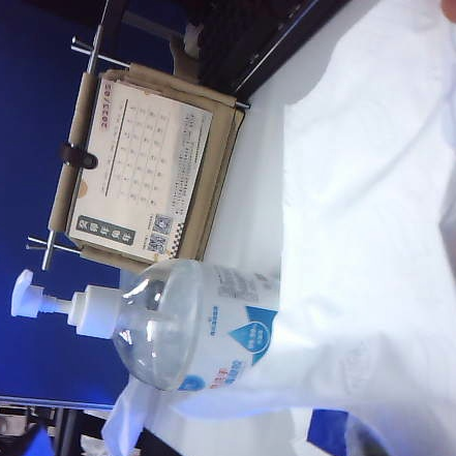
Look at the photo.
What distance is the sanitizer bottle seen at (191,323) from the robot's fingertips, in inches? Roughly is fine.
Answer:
7 in
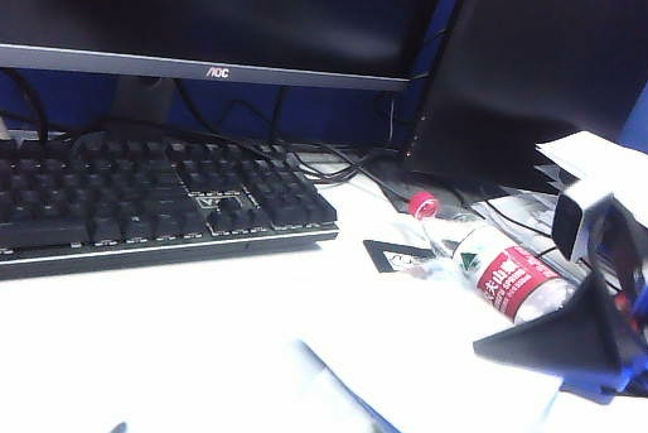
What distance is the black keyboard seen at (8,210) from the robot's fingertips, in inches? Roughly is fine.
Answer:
15 in
